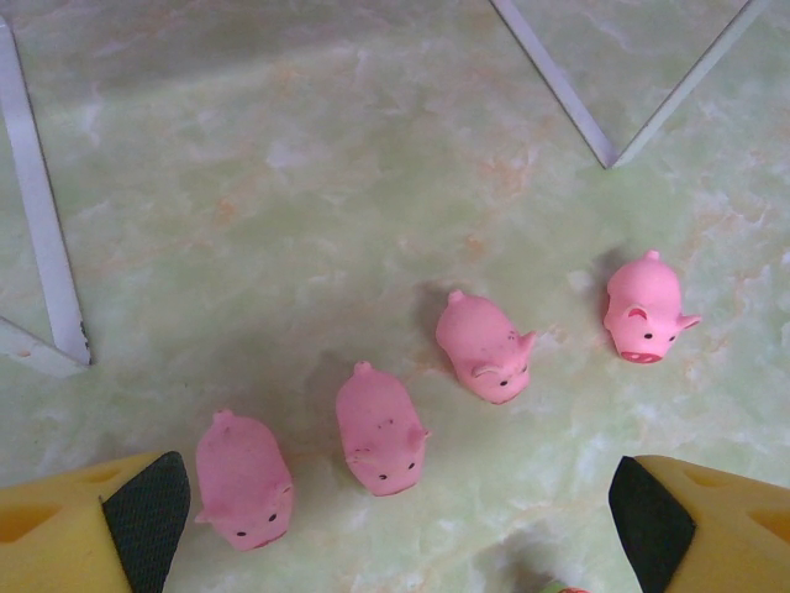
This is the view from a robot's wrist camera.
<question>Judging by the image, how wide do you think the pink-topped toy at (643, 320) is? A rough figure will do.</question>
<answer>35 millimeters</answer>
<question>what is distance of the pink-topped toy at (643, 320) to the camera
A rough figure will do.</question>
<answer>209 millimeters</answer>
